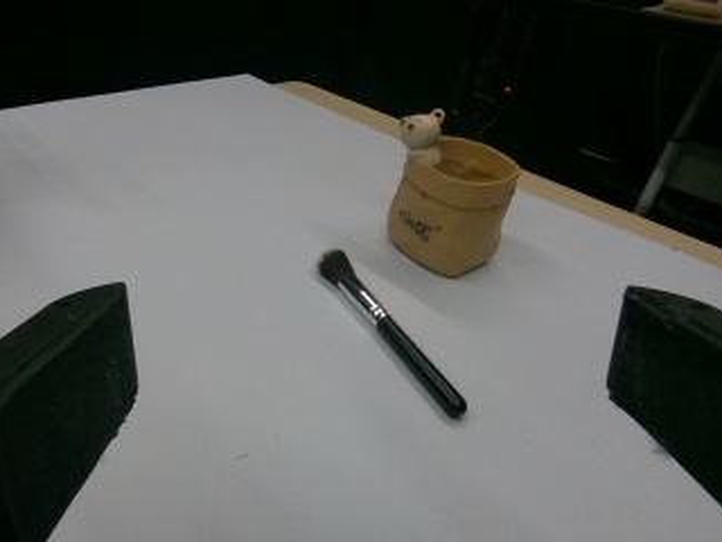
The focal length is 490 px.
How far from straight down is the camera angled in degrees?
54
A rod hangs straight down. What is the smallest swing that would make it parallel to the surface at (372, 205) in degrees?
90
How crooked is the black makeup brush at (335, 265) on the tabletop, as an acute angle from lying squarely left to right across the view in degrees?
57
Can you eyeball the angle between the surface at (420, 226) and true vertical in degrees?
0
